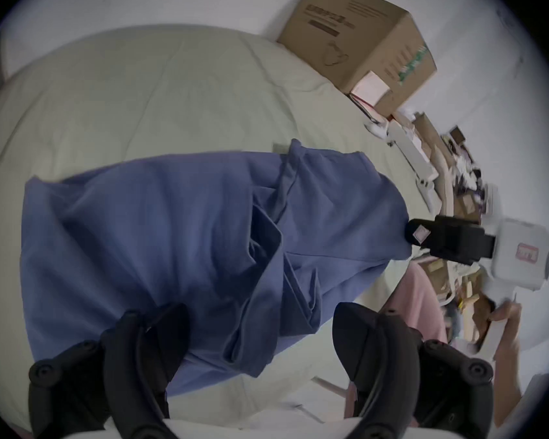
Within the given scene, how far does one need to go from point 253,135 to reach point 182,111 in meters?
0.089

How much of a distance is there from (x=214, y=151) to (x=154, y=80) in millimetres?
171

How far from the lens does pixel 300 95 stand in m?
0.315

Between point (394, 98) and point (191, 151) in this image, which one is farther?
point (394, 98)

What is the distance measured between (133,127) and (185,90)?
9.9 cm

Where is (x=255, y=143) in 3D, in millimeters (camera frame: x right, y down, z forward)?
(-21, -86, 196)

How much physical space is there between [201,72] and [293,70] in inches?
11.44

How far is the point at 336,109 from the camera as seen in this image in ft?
1.218

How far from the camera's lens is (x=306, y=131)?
25.5 centimetres

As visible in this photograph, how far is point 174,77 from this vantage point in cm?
19.3

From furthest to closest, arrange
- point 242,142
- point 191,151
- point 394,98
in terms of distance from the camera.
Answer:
1. point 394,98
2. point 242,142
3. point 191,151

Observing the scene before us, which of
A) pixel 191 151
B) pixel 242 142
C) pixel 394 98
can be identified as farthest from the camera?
pixel 394 98

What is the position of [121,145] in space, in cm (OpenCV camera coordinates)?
(-14.2, -7.2, 12.3)

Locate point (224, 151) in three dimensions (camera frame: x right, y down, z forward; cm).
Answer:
(-4.9, -6.9, 17.2)

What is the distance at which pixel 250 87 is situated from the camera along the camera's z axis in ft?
0.829

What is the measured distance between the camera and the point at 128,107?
142mm

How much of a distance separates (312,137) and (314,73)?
424mm

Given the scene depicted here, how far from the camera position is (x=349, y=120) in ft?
1.227

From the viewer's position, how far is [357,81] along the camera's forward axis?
0.574m

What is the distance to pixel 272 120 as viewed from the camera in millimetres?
230

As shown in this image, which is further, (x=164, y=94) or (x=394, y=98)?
(x=394, y=98)

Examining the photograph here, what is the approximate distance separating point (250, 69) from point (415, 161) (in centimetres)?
66.1
